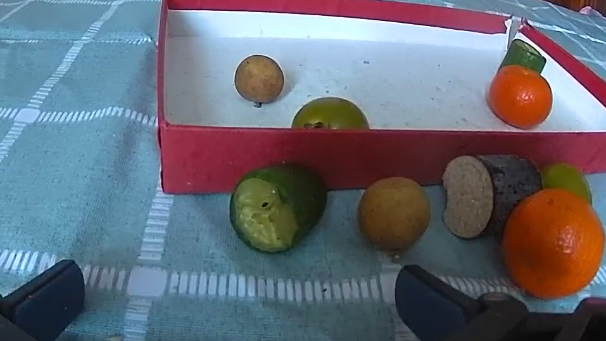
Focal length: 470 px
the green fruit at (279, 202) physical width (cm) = 3.7
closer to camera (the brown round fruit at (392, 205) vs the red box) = brown round fruit
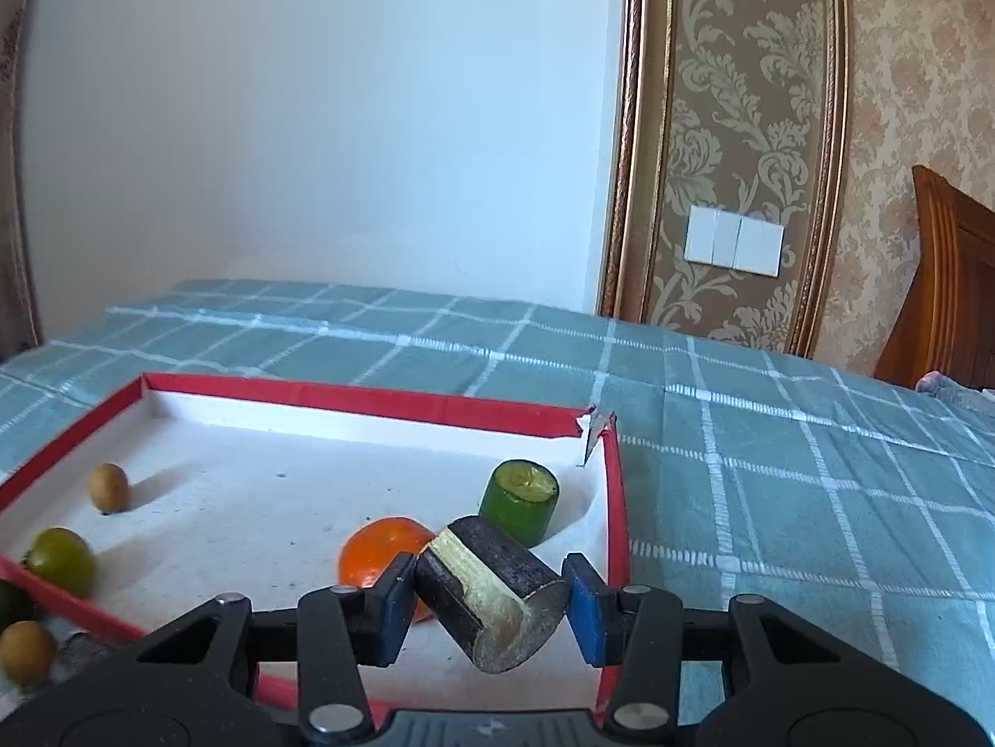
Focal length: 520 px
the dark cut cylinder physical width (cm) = 3.9
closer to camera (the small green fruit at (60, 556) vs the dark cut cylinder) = dark cut cylinder
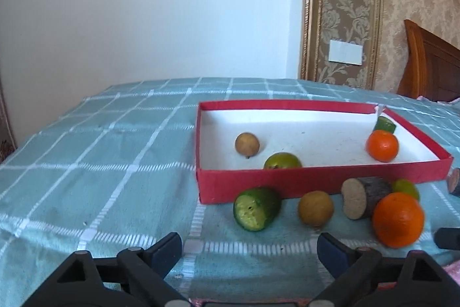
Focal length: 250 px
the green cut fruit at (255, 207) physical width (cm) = 3.7
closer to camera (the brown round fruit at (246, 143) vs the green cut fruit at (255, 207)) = green cut fruit
